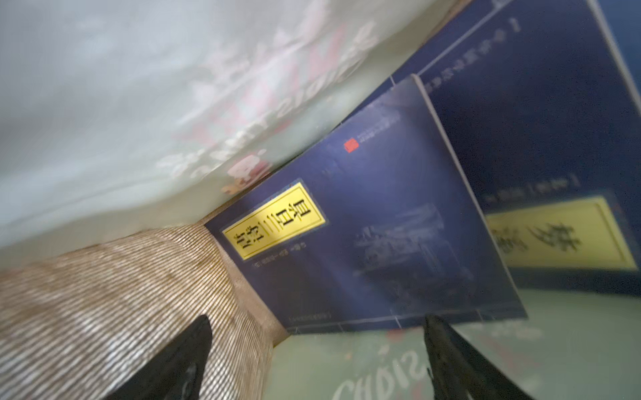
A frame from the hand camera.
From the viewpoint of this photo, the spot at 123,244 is 5.3 inches away.
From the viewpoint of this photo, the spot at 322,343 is 7.4 inches away.
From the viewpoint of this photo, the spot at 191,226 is 7.1 inches away.
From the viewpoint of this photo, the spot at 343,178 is 5.1 inches away.
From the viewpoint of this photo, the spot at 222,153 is 4.2 inches away.
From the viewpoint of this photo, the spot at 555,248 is 4.1 inches away.
